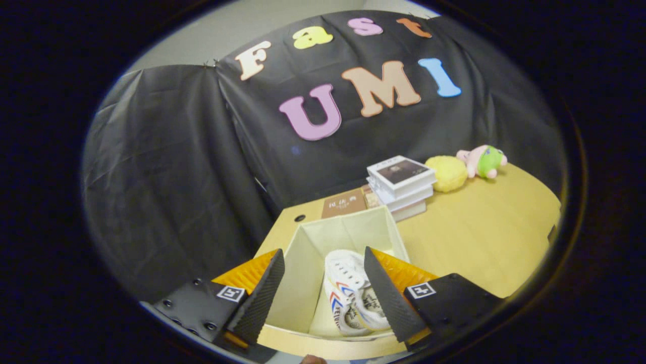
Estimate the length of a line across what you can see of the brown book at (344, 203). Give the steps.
True size ≈ 16.3 cm
Edges: (323, 209), (363, 198)
Apparent size = sqrt((363 - 323)^2 + (209 - 198)^2) = 41 px
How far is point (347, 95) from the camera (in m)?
0.726
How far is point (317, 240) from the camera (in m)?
0.353
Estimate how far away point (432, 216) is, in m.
0.416
